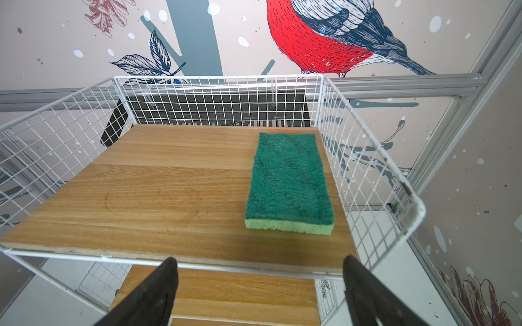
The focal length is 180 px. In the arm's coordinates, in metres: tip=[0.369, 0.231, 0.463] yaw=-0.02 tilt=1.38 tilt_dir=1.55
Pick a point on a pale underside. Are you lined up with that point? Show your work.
Pale underside: at (289, 226)
Where the gripper would land if it went straight down: (259, 296)
Offset right in the picture ≈ 0.024 m
Offset up in the picture ≈ 0.041 m
Picture right, in the arm's axes = (cos(yaw), sin(yaw)) = (cos(-0.02), sin(-0.02)) = (1.000, -0.020)
Picture up, in the arm's axes = (-sin(yaw), cos(yaw)) = (0.020, 1.000)
Move = offset right * picture right + offset up * picture up = 0.024 * (1.000, -0.020) + 0.041 * (0.020, 1.000) = (0.025, 0.041) m
Target = tip + move = (0.369, 0.231) + (0.025, 0.041) = (0.394, 0.272) m
Distance to move = sqrt(0.025^2 + 0.041^2) = 0.048 m
Lined up (within 0.02 m)? 0.048 >= 0.02, so no
